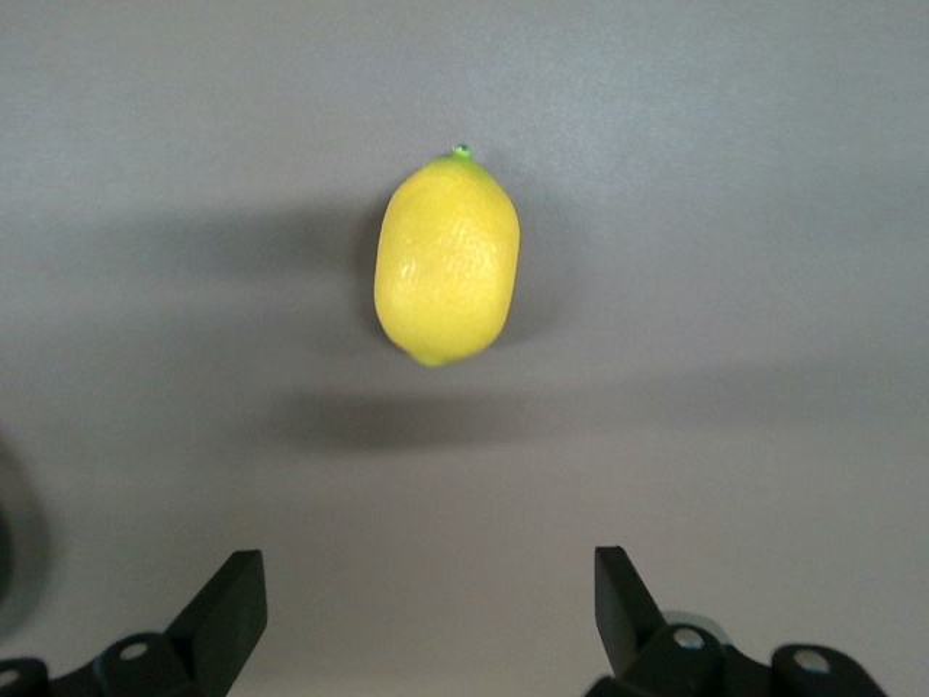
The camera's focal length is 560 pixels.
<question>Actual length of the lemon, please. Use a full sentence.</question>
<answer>Lengthwise, the lemon comes in at around 99 mm.</answer>
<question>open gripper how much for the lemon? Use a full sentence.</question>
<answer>The lemon measures 56 mm across.</answer>
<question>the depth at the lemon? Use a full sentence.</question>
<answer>Measured from the camera, the lemon is 212 mm away.</answer>
